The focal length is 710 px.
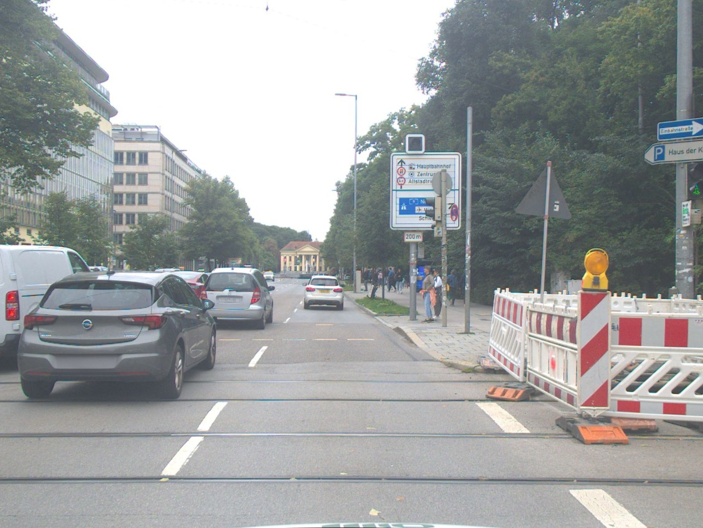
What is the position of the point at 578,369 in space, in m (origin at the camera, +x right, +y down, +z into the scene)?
(2.31, 1.02, 7.25)

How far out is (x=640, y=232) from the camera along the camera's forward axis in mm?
24999

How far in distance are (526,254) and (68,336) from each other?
22.4 meters

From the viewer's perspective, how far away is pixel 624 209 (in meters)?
25.4

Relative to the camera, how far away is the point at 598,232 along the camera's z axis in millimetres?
25617

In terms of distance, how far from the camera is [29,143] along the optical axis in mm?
31073

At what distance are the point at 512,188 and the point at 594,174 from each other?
3045 mm

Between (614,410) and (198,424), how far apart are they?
3999 millimetres

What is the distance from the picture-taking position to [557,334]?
7.83 metres

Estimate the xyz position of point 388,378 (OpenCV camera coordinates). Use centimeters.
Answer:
(52, 153, 1003)

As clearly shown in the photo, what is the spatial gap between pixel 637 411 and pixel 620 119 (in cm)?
2553

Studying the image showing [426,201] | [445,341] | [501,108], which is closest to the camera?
[445,341]

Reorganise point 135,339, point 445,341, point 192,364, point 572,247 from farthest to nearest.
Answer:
point 572,247 > point 445,341 > point 192,364 > point 135,339

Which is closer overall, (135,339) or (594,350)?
(594,350)

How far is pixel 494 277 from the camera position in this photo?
32559 mm

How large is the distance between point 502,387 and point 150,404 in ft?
13.5

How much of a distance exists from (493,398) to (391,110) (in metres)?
15.8

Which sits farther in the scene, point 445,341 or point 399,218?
point 399,218

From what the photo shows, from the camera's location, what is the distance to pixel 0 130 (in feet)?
91.1

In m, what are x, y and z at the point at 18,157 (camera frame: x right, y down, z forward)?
(-12.97, -3.95, 27.42)

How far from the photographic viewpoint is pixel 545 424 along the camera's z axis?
22.8 ft

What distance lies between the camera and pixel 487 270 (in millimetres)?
33595

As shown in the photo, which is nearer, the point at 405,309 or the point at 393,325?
the point at 393,325
